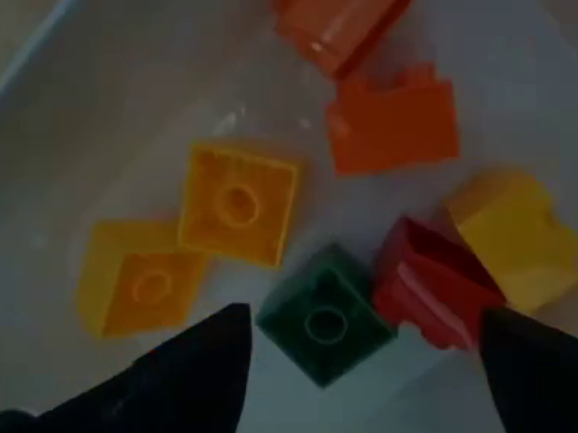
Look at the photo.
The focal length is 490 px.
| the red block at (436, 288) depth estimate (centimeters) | 13.5 |
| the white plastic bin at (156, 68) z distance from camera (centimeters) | 15.8 |
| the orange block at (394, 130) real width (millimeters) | 20 |
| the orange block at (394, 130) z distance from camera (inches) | 5.0 |
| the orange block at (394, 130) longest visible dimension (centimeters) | 3.3 |
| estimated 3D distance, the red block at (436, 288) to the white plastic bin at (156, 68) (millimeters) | 112 |
